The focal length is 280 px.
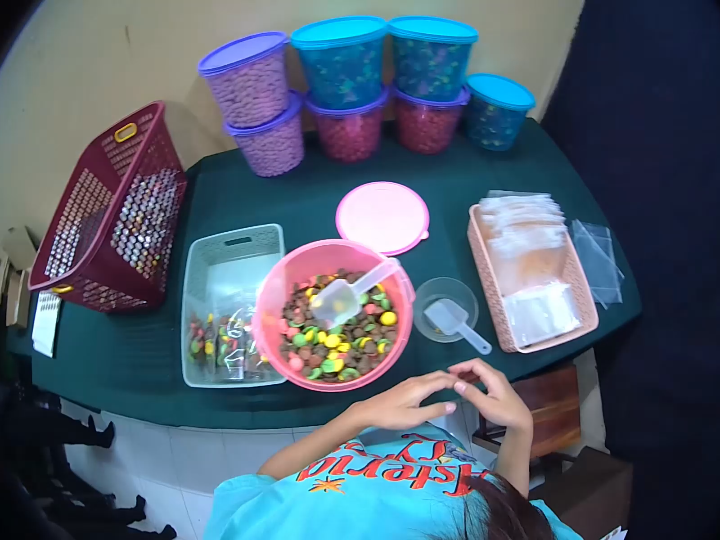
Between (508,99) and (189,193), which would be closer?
(508,99)

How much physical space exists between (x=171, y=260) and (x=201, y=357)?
1.008ft

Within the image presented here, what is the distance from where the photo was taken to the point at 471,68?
609mm

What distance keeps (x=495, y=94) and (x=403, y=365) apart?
2.352 ft

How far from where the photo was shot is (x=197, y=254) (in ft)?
1.807

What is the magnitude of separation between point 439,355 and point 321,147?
59.3cm

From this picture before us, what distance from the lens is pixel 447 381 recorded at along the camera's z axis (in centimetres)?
30.9

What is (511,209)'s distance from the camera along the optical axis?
0.488 m

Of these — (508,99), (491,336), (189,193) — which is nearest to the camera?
(491,336)

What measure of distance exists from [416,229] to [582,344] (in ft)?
1.513

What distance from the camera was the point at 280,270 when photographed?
0.475 m

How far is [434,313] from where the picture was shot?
50.8 centimetres

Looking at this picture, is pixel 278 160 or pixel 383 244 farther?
pixel 278 160

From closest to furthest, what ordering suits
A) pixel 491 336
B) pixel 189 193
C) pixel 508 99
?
pixel 491 336, pixel 508 99, pixel 189 193

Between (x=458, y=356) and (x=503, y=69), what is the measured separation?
810 millimetres

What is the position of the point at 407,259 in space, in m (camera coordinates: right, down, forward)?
(0.098, -0.022, 0.572)

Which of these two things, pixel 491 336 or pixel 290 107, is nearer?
pixel 491 336

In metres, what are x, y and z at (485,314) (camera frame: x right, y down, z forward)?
(0.243, 0.089, 0.498)

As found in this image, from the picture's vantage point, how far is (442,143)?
2.222 feet

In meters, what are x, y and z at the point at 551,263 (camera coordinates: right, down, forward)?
(0.420, -0.011, 0.501)

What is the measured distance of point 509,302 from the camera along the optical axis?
457 mm

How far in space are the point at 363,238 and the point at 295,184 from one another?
301 millimetres

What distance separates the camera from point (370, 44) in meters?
0.417
